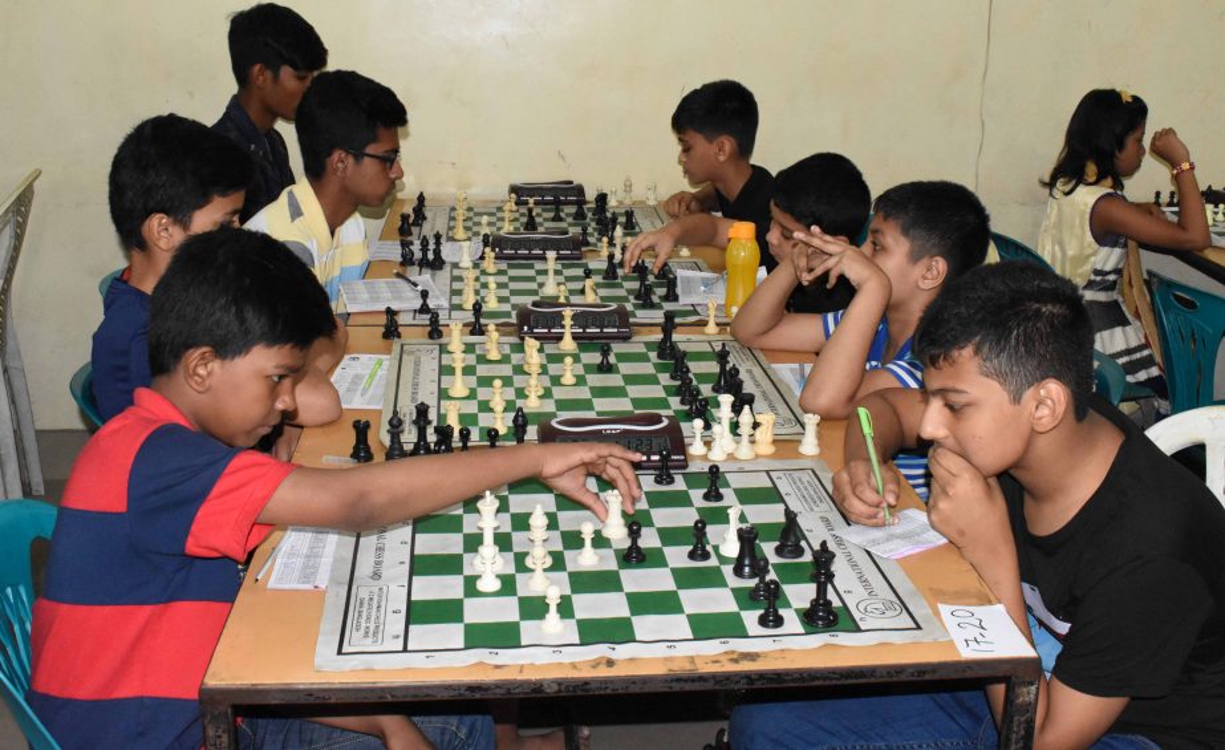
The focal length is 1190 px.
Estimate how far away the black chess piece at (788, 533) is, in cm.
212.7
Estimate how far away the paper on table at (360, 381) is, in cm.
296.7
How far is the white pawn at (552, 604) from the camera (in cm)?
188.2
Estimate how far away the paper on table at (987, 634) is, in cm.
189.0
